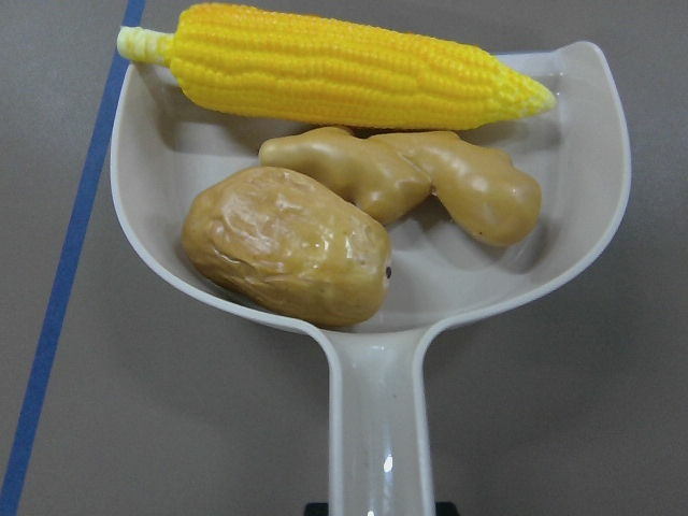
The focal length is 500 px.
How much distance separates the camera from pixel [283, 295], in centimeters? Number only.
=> 20.1
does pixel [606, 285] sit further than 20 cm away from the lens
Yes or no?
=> yes
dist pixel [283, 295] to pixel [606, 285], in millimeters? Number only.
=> 171
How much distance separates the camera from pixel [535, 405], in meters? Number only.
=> 0.249
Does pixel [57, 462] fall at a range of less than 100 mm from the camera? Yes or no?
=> no
